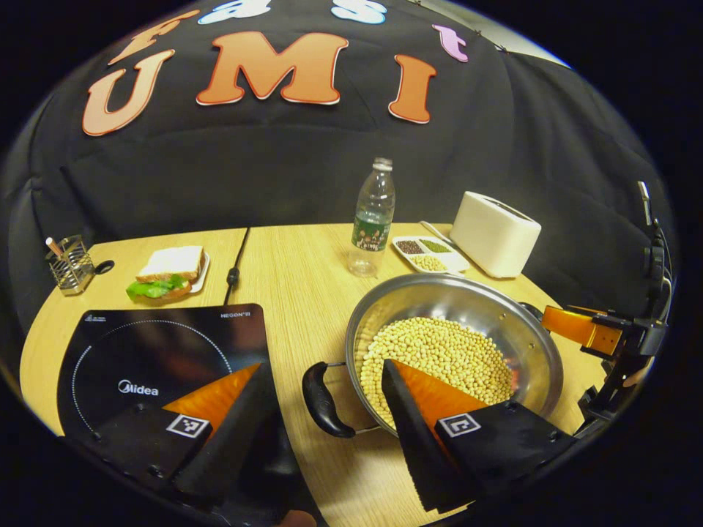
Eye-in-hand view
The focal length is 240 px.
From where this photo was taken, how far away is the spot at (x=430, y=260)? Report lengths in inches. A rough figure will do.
About 19in
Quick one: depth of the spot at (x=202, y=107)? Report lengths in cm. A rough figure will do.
About 36cm
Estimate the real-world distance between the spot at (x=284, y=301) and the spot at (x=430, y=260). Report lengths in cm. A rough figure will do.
About 31cm
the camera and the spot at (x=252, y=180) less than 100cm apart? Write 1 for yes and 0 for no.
1
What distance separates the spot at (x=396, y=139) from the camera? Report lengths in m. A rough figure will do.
About 0.61m
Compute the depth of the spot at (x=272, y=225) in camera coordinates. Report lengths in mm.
About 636mm
